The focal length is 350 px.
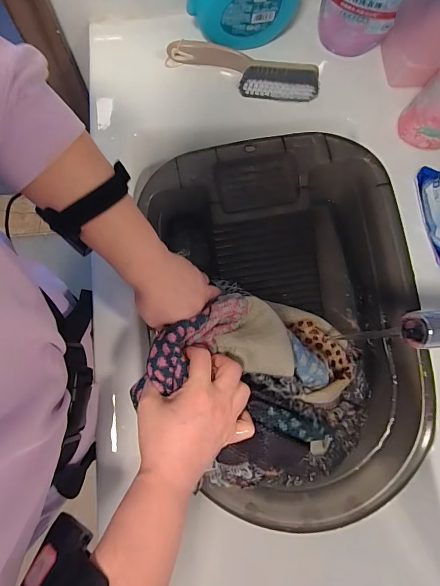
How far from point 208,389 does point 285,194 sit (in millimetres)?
275

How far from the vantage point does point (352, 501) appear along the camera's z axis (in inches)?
18.10

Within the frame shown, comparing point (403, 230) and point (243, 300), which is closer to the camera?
point (243, 300)

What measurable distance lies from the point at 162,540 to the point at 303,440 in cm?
18.2

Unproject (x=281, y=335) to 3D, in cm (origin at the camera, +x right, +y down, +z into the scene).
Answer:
(6.0, 4.0, 38.8)

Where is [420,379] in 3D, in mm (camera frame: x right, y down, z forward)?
(228, 94, 455)

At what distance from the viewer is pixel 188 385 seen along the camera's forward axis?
34.4cm

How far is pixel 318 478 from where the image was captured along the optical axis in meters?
0.50

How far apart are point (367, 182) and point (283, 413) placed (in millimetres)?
305

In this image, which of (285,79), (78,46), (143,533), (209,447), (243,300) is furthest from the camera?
(78,46)

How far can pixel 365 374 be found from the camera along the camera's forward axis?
0.53 m

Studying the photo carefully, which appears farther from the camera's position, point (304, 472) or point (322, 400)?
point (304, 472)

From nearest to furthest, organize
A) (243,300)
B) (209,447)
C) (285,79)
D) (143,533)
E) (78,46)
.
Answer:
(143,533)
(209,447)
(243,300)
(285,79)
(78,46)

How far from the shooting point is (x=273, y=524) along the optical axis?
0.45 m

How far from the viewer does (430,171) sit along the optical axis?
0.49 meters

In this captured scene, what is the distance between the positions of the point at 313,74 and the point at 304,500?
54.6 cm

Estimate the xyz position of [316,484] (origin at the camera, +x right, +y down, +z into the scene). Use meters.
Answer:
(0.114, 0.232, 0.490)

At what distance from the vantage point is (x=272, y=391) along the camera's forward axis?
1.336 feet

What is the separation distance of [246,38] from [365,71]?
183mm

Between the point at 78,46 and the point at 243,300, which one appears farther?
the point at 78,46

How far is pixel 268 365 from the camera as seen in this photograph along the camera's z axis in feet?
1.28

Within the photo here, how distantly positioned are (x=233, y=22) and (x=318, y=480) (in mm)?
614

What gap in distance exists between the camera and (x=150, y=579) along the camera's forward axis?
27.0cm
